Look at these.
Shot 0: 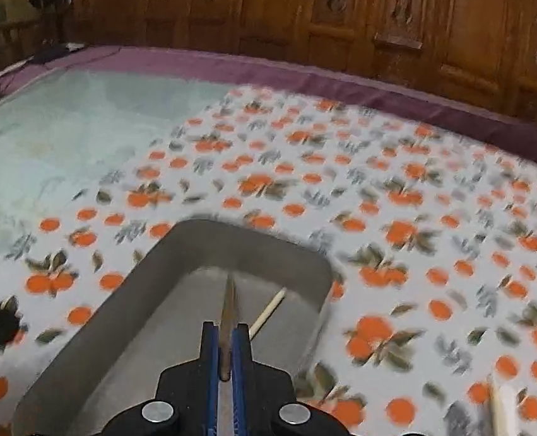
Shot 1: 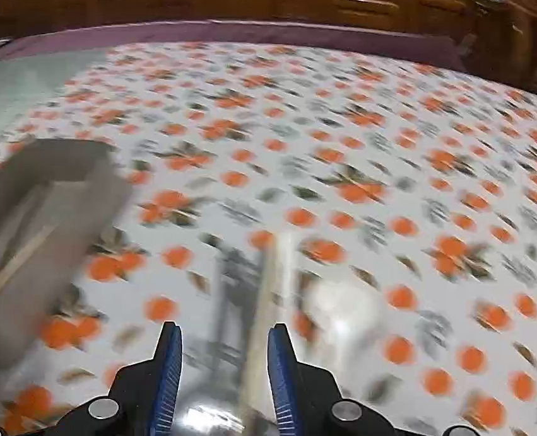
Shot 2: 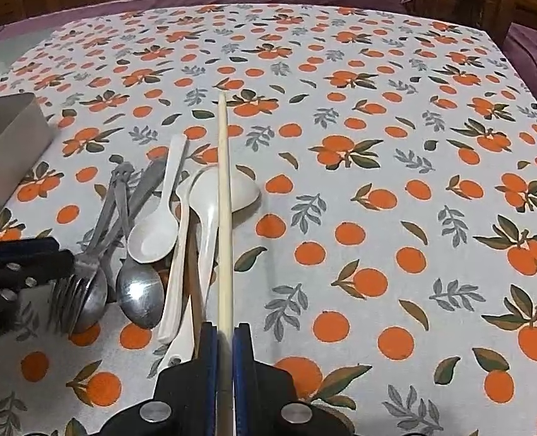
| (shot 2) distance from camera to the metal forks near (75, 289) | 21.9 centimeters. |
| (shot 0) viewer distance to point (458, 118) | 93.9 centimeters. |
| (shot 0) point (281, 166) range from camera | 46.0 centimeters. |
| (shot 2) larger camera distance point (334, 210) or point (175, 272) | Point (334, 210). |
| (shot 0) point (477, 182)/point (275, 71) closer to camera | Point (477, 182). |
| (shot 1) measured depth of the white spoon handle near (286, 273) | 27.8 centimeters. |
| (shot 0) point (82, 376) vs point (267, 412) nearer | Point (267, 412). |
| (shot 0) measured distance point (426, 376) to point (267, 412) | 21.1 centimeters. |
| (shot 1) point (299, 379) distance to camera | 9.0 centimeters. |
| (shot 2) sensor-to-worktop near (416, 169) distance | 30.5 centimeters. |
